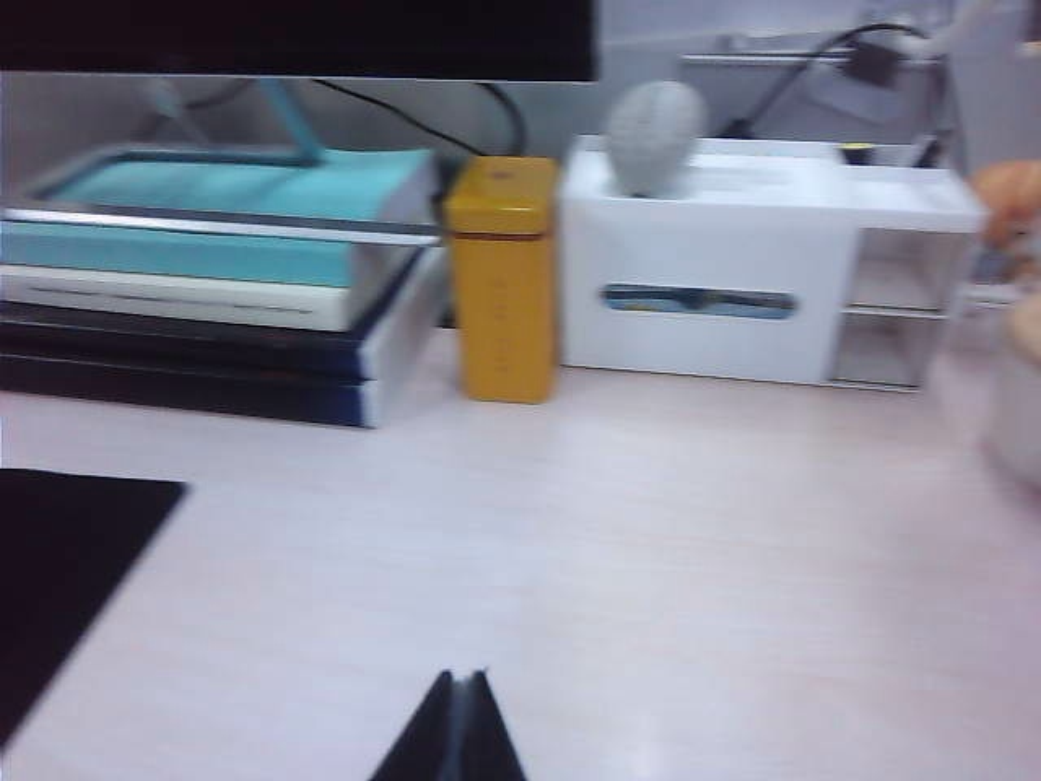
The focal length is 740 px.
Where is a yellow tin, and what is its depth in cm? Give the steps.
Position in the image: (500, 277)
Edge pixels: (499, 400), (501, 156)
Size in the image = √((501 − 499)² + (400 − 156)²) = 244 px
True size ≈ 15.2 cm
Distance = focal length × true size ÷ size in the image = 740 × 15.2 ÷ 244 = 46.1 cm
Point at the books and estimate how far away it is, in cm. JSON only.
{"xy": [194, 277], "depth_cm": 47.7}
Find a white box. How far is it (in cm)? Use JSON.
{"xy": [765, 269], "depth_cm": 44.3}
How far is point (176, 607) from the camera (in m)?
0.350
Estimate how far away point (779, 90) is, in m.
0.539
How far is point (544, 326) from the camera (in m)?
0.447
